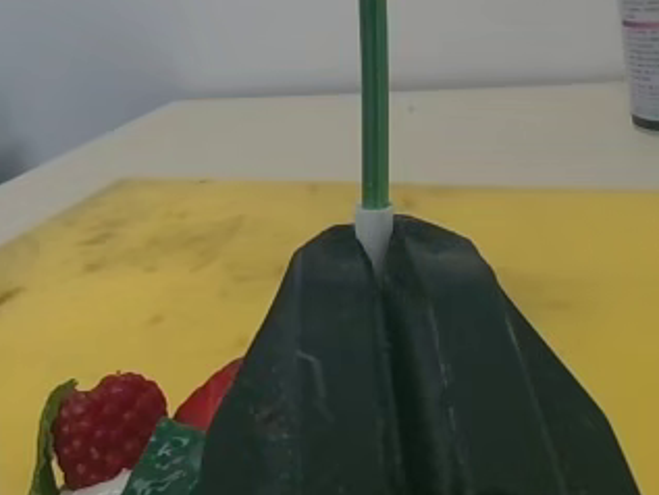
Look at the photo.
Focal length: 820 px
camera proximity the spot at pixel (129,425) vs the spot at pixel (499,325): The spot at pixel (499,325).
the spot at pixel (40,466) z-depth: 0.130 metres.
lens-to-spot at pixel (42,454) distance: 0.132 metres.
